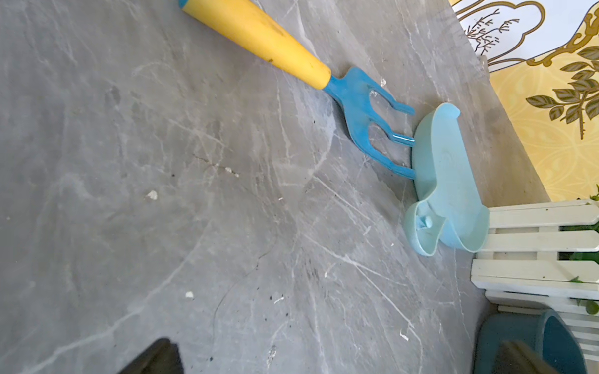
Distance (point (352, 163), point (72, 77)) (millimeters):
181
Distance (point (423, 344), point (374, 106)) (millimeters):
202
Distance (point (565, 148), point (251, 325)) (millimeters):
619
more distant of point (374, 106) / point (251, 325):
point (374, 106)
